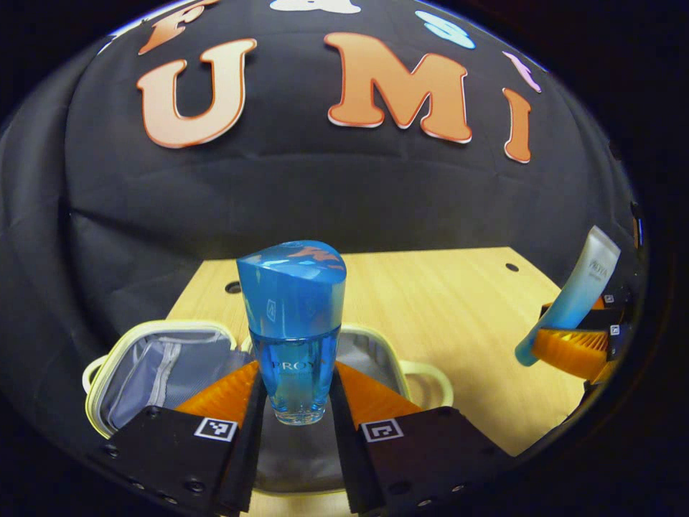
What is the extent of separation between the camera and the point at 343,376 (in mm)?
117

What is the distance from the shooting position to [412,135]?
451mm

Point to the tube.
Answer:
(573, 301)

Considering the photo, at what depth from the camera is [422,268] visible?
0.625m

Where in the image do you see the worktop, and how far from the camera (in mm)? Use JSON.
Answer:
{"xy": [451, 316], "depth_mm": 458}

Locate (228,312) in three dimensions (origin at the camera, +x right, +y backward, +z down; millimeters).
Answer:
(-245, -434, 134)

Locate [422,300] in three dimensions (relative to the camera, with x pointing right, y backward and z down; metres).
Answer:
(0.184, -0.506, 0.107)

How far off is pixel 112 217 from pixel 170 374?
566 mm

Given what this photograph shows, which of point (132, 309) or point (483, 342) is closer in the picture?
point (483, 342)

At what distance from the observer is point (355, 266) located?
0.631 m

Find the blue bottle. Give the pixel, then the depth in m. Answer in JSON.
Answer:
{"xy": [293, 327], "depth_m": 0.081}

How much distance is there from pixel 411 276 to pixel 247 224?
17.88 inches

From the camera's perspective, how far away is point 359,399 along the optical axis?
91 millimetres

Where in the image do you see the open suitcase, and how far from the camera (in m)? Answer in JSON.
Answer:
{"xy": [163, 359], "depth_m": 0.254}

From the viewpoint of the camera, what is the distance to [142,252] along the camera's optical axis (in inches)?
19.83

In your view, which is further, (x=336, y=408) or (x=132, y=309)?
(x=132, y=309)

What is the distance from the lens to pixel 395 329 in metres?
0.428

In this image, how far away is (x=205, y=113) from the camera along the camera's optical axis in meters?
0.328

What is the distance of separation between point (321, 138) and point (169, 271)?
0.634m

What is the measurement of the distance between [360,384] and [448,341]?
14.32 inches

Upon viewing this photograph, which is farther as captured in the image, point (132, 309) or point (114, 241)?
point (132, 309)
